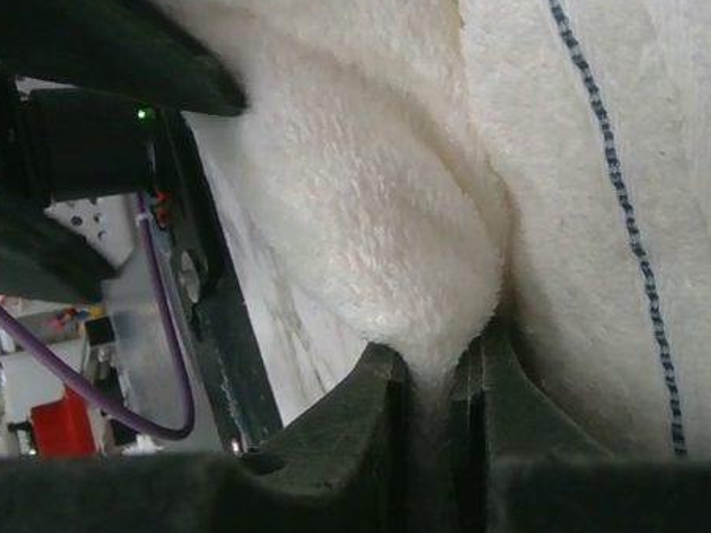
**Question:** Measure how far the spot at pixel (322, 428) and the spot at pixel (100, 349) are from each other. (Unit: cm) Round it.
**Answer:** roughly 82 centimetres

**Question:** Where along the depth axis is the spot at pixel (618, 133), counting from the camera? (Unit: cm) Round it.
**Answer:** Its depth is about 9 centimetres.

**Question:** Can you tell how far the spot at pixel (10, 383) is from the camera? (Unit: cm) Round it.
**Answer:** 232 centimetres.

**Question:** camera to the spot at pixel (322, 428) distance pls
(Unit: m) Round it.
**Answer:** About 0.09 metres.

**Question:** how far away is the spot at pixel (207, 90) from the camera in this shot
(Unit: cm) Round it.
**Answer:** Around 12 centimetres.

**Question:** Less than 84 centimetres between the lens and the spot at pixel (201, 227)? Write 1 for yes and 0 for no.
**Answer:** 1

